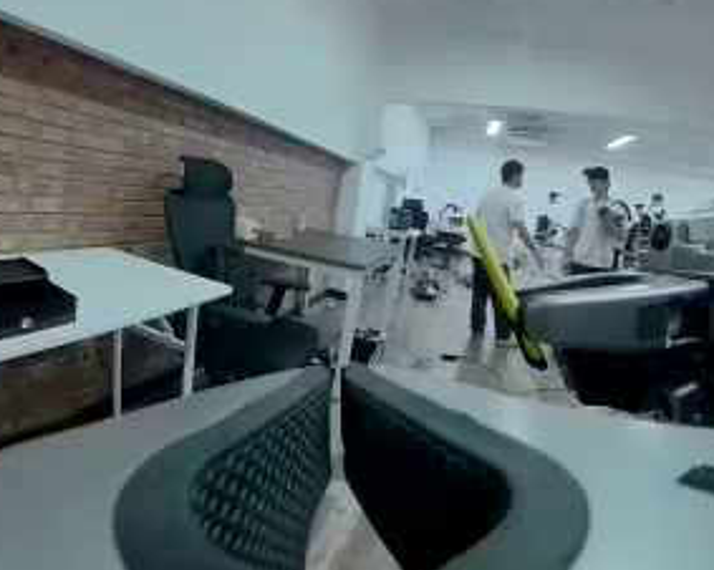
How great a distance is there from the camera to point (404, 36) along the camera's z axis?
3.205 metres

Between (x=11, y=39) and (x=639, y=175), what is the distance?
661.3 cm

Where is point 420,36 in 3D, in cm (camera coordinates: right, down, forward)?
(66.5, -238.5, 316.7)

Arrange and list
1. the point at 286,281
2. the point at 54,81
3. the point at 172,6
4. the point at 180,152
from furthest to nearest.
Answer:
the point at 286,281
the point at 180,152
the point at 172,6
the point at 54,81

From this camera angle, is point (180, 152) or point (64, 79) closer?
point (64, 79)

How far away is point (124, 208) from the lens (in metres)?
1.308

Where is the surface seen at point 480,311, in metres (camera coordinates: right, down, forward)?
(1.046, 0.245, 3.254)

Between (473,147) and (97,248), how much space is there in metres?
5.135

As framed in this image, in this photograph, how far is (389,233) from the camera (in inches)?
164.16

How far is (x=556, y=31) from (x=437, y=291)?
3.095 m

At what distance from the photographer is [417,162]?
17.695ft

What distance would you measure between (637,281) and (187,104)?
173.8 cm

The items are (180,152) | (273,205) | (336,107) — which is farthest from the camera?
(336,107)

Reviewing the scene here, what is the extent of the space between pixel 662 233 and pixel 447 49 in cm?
371.1

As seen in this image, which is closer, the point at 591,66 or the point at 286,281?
the point at 286,281

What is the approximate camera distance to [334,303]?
3.690 meters

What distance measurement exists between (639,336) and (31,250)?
1.419m

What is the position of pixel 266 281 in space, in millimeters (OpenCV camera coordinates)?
(-418, -10, 1751)

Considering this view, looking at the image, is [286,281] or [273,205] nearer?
[286,281]

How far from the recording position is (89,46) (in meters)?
0.820

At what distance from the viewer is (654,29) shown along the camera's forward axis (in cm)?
251.6

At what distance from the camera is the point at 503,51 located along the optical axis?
2.994 m

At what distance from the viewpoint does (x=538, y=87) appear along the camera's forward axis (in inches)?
117.89
